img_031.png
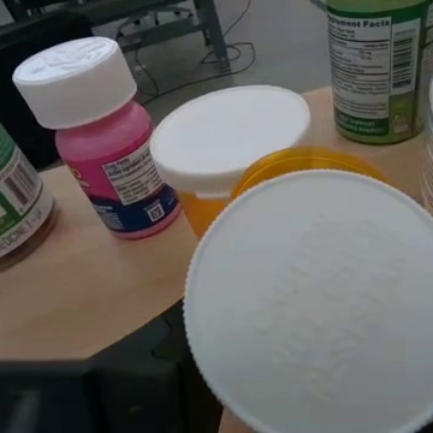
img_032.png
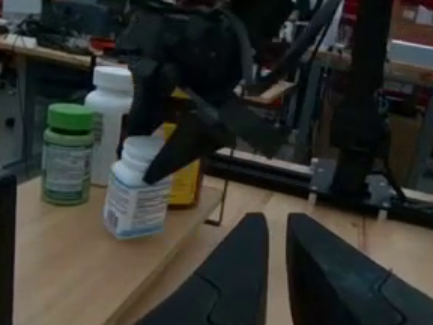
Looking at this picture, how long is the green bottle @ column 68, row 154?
Approx. 10.1 cm.

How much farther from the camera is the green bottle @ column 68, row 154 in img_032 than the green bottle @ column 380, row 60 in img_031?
30.5 cm.

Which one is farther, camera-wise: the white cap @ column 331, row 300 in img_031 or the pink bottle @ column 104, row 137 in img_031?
The pink bottle.

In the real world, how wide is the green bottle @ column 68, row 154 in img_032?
Approx. 4.7 cm.

